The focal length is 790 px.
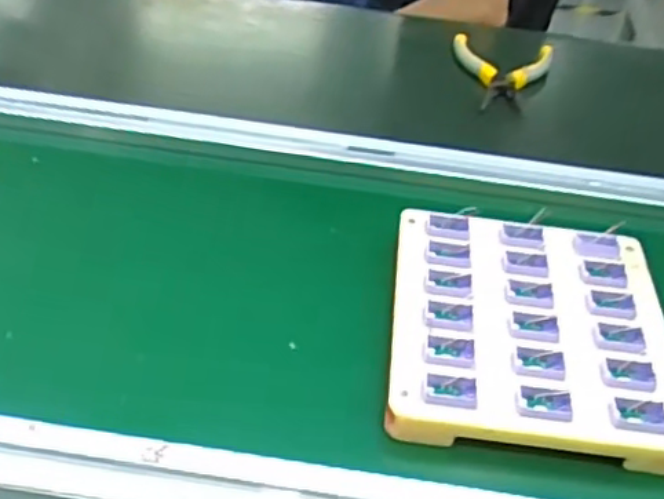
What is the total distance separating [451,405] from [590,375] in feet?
0.302

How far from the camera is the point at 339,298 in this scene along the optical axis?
1.940 feet

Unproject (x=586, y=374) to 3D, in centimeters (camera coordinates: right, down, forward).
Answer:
(15.4, 7.6, 47.5)

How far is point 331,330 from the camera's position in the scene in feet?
1.937

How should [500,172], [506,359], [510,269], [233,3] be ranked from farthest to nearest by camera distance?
[233,3], [500,172], [510,269], [506,359]

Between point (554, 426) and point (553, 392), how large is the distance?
0.083 feet

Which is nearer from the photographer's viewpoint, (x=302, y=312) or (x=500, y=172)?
(x=302, y=312)

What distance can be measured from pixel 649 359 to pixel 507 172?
241mm

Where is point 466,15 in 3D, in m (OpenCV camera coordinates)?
(0.171, -0.298, 1.010)

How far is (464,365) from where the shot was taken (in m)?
0.465

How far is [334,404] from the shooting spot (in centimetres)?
57.9

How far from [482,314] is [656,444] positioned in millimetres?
132

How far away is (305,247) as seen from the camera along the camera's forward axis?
2.010ft

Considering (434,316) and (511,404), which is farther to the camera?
(434,316)

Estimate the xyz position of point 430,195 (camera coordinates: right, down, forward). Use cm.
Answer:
(7.7, -4.2, 61.6)

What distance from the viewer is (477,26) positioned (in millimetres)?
1012

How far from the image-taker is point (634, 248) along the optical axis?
57.4 centimetres

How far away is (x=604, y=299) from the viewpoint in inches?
20.75

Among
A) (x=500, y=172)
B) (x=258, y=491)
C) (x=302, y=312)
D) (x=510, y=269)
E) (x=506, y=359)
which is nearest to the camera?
(x=258, y=491)

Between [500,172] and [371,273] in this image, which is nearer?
[371,273]

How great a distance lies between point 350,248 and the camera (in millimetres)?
593

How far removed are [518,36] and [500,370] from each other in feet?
2.126
